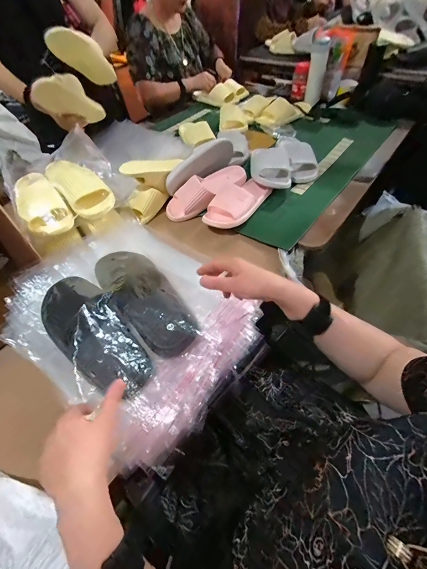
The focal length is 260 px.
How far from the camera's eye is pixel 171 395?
41.9cm

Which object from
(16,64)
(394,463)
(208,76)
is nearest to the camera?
(394,463)

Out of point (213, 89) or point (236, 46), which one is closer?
point (213, 89)

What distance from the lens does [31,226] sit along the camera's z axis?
0.61m

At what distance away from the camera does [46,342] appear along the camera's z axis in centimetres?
49.3

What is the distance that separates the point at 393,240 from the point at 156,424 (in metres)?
0.79

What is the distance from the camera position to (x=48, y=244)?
25.73 inches

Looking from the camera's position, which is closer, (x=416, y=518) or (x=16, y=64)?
(x=416, y=518)

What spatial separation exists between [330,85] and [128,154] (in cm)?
106.8

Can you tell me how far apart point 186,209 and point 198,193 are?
0.193 feet

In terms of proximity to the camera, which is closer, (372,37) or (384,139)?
(384,139)

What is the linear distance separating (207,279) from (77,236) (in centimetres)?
45.2

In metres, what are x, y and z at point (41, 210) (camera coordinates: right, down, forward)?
(-0.409, -0.175, 0.624)

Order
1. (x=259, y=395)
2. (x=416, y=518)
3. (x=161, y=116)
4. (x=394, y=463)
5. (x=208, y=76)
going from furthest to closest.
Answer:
(x=161, y=116)
(x=208, y=76)
(x=259, y=395)
(x=394, y=463)
(x=416, y=518)

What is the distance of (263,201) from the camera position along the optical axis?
0.79 metres

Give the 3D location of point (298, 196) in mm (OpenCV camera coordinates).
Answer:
(267, -277, 825)

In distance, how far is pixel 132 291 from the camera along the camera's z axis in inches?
18.49

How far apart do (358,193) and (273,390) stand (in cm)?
68.4

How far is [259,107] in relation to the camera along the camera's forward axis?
1.22 meters

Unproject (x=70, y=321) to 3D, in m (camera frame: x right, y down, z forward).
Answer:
(-0.241, 0.063, 0.443)

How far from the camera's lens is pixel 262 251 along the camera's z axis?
68.9 centimetres

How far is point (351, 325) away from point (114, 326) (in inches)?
14.98

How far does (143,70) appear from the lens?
1.26m
